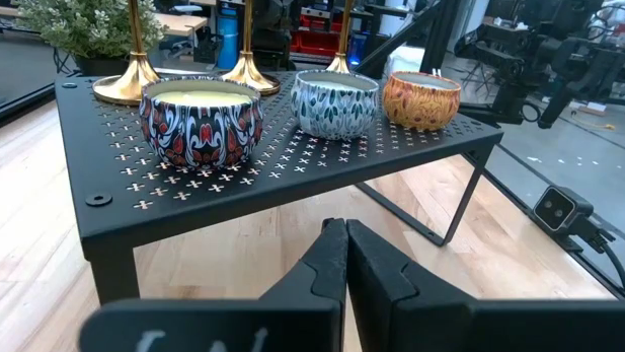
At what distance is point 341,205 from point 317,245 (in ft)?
1.060

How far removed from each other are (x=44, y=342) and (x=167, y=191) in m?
0.167

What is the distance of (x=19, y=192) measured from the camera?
13.68 inches

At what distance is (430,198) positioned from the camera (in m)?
0.447

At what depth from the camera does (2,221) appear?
0.307m

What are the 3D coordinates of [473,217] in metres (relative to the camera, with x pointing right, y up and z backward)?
(0.208, -0.054, -0.418)

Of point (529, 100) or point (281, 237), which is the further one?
point (529, 100)

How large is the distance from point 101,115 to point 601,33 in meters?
0.858

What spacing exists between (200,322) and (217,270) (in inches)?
10.84

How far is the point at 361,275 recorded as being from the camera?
8.1 centimetres

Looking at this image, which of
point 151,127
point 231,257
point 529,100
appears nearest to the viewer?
point 151,127

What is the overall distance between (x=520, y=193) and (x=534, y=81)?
419 mm

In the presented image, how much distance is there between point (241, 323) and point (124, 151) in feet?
0.566

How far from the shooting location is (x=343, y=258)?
7.6 cm

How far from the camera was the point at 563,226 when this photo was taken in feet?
1.251

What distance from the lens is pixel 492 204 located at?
0.453m

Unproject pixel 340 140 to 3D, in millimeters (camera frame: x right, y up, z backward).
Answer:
(20, 24, -226)

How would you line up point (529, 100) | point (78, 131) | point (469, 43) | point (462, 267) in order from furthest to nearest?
point (469, 43), point (529, 100), point (462, 267), point (78, 131)

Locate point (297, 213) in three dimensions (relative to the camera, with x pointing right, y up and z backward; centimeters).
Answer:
(-1.7, -4.3, -37.7)

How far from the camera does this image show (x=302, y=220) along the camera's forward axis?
1.205 feet

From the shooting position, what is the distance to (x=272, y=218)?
0.364 meters

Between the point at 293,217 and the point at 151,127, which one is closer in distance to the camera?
the point at 151,127

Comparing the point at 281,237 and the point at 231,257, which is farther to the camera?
the point at 281,237
